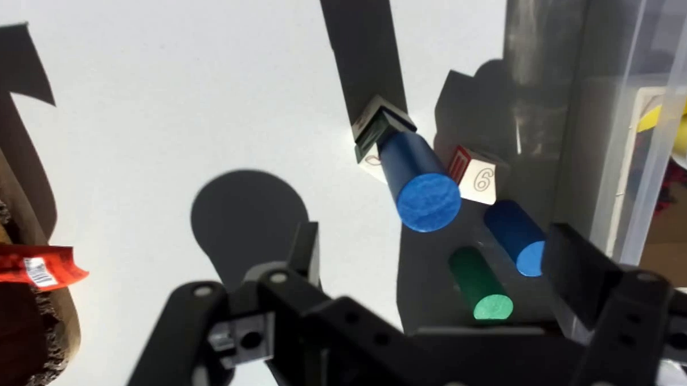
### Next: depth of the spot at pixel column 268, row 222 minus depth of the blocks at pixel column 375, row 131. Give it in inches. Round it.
3in

